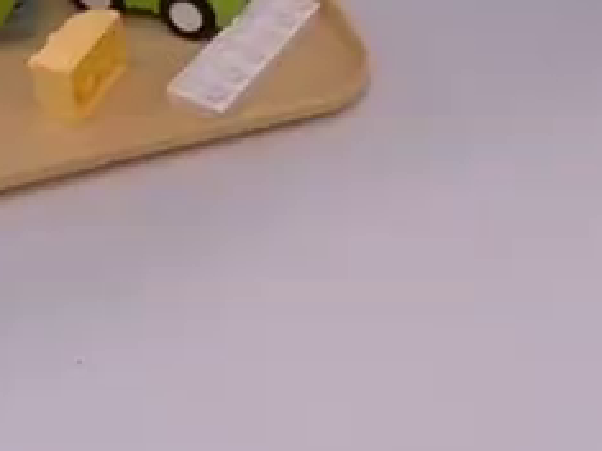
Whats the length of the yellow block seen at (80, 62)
56 millimetres.

